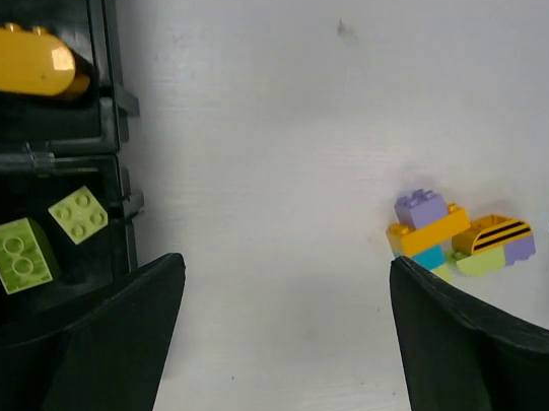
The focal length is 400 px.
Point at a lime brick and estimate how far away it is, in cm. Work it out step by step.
Location: (16, 245)
Edges: (8, 223), (34, 286)
Size in pixels = sqrt((34 - 8)^2 + (286 - 223)^2) = 68 px
Actual size ≈ 4.7 cm
Depth = focal length * actual size / size in pixels = 400 * 4.7 / 68 = 27.6 cm
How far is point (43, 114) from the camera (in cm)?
28.7
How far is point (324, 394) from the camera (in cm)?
36.7
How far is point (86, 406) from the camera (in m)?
0.08
